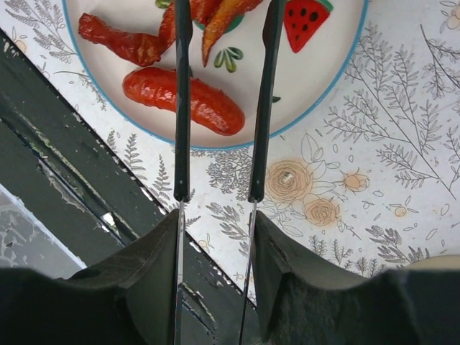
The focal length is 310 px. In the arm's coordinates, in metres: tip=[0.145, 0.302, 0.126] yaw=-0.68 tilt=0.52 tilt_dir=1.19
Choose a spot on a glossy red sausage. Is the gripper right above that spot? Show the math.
Glossy red sausage: pixel (149, 84)
Where the gripper would land: (239, 152)
Gap right in the picture: about -0.063 m
Gap up in the picture: about 0.052 m
Picture right, in the arm's axes = (cos(yaw), sin(yaw)) = (cos(-0.68), sin(-0.68)) = (0.778, -0.629)
Picture up, in the arm's axes = (-sin(yaw), cos(yaw)) = (0.629, 0.778)
Move = gap right * picture right + gap up * picture up = -0.063 * (0.778, -0.629) + 0.052 * (0.629, 0.778) = (-0.016, 0.080) m
Target = tip + move = (0.145, 0.302) + (-0.016, 0.080) = (0.129, 0.382) m
Length of the move = sqrt((-0.016)^2 + 0.080^2) = 0.082 m
Lined up (within 0.02 m)? 0.082 >= 0.02, so no
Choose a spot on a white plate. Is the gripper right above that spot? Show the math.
White plate: pixel (310, 70)
Where the gripper would land: (239, 152)
Gap right in the picture: about 0.048 m
Gap up in the picture: about 0.060 m
Picture right, in the arm's axes = (cos(yaw), sin(yaw)) = (cos(-0.68), sin(-0.68)) = (0.778, -0.629)
Picture up, in the arm's axes = (-sin(yaw), cos(yaw)) = (0.629, 0.778)
Move = gap right * picture right + gap up * picture up = 0.048 * (0.778, -0.629) + 0.060 * (0.629, 0.778) = (0.075, 0.016) m
Target = tip + move = (0.145, 0.302) + (0.075, 0.016) = (0.220, 0.318) m
Length of the move = sqrt(0.075^2 + 0.016^2) = 0.077 m
Lined up (within 0.02 m)? 0.077 >= 0.02, so no
